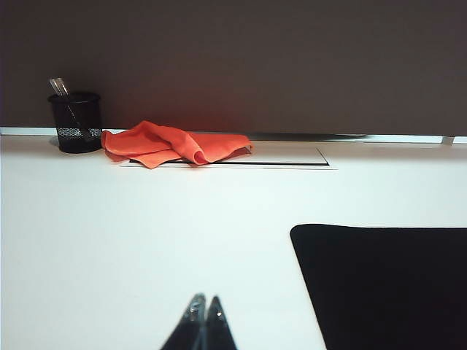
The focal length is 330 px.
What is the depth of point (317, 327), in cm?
29.5
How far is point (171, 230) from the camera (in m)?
0.418
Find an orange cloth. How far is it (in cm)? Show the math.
Position in the image: (149, 144)
Opposite edges: (102, 137), (228, 156)
Span in pixels = sqrt((228 - 102)^2 + (156 - 137)^2) = 127 px
Physical span ≈ 25.4 cm
Distance = focal length * physical span / span in pixels = 330 * 25.4 / 127 = 66.0 cm
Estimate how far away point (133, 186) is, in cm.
52.2
